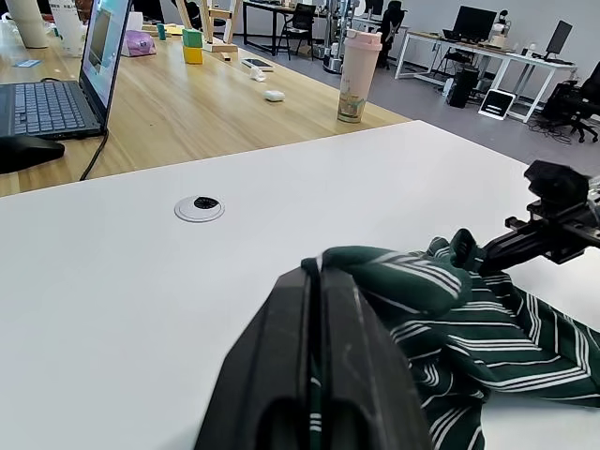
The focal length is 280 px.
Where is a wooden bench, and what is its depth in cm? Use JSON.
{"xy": [217, 109], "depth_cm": 63.8}
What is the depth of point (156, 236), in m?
0.313
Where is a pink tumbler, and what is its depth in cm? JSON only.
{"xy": [361, 76], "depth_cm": 65.2}
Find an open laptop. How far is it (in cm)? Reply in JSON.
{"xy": [56, 89], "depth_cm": 58.1}
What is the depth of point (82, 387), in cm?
19.7
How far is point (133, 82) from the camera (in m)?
0.692
